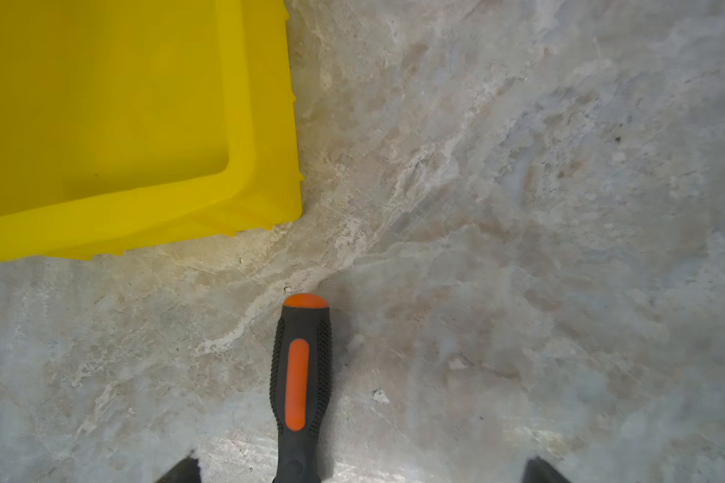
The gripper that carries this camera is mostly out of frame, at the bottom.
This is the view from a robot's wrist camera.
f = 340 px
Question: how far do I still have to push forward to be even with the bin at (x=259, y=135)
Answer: To be level with the bin at (x=259, y=135), the gripper must still advance 3.0 inches.

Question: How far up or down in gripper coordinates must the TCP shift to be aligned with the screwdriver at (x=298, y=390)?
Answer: The up/down offset of the screwdriver at (x=298, y=390) from the tool axis, in the gripper's own frame, is 1.2 inches down.

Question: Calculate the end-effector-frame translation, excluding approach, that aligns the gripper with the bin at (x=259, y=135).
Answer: Pointing the fingers straight at the bin at (x=259, y=135) calls for a shift of 1.6 inches left and 2.9 inches up.

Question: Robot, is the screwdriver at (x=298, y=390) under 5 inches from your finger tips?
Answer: yes

